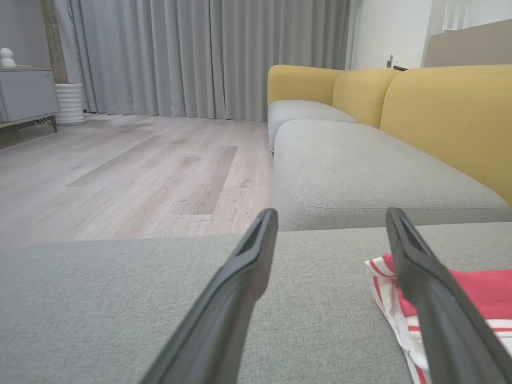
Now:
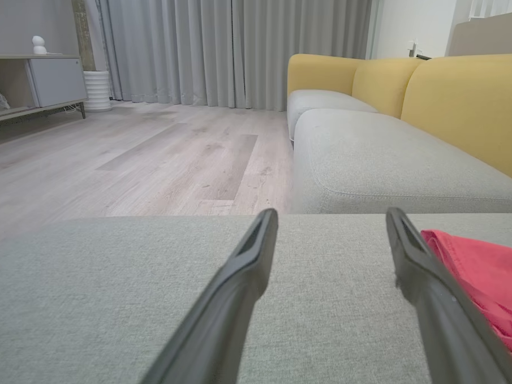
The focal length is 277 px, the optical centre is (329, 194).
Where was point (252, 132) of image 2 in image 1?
[232, 143]
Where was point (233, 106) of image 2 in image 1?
[213, 116]
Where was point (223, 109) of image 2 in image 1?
[202, 121]
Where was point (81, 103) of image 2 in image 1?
[52, 117]
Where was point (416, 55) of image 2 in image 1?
[393, 66]
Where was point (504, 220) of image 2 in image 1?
[478, 231]
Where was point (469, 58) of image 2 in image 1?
[443, 69]
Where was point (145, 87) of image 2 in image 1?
[120, 99]
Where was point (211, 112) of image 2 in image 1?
[190, 124]
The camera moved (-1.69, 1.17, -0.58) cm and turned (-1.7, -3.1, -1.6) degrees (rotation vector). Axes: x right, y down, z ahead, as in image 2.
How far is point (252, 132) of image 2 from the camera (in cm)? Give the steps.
Same point in image 1: (232, 143)
Lens distortion: small
Without the rotation = (232, 143) rotated by (1.7, 3.1, 1.6) degrees = (250, 133)
Disparity in x = 250 - 252 = -2 px, too small to triangulate
Estimated depth: about 236.4 cm
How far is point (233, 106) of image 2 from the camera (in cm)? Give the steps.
Same point in image 1: (213, 116)
Lens distortion: small
Without the rotation = (213, 116) rotated by (1.7, 3.1, 1.6) degrees = (232, 106)
Disparity in x = 232 - 233 = -1 px, too small to triangulate
Estimated depth: about 345.6 cm
